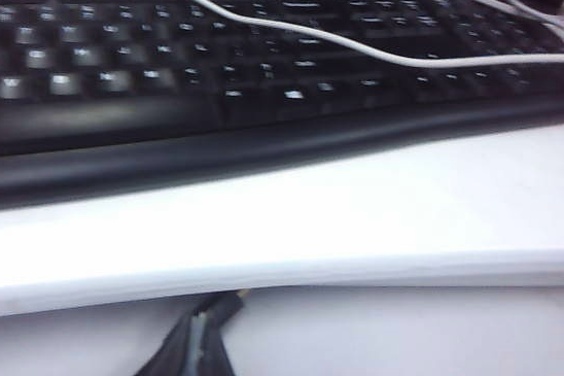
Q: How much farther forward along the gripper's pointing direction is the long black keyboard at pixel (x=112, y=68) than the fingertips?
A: 5.1in
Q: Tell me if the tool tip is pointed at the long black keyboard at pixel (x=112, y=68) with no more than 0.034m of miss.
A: No
